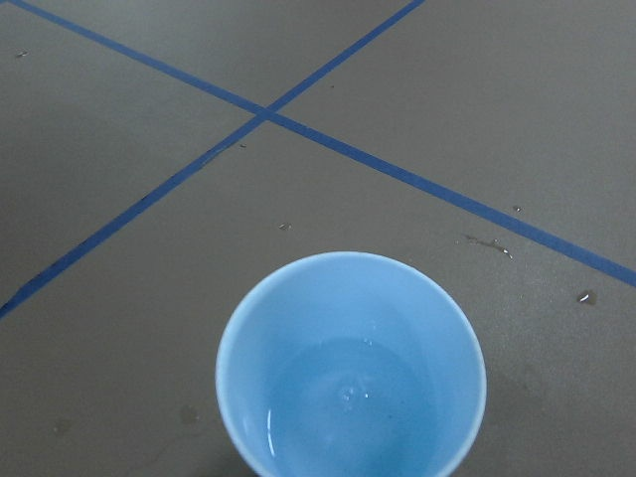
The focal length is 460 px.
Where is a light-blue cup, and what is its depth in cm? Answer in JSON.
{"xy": [352, 372], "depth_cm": 19.1}
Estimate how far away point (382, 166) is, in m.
0.306
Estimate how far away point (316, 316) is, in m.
0.173
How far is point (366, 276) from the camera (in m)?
0.157
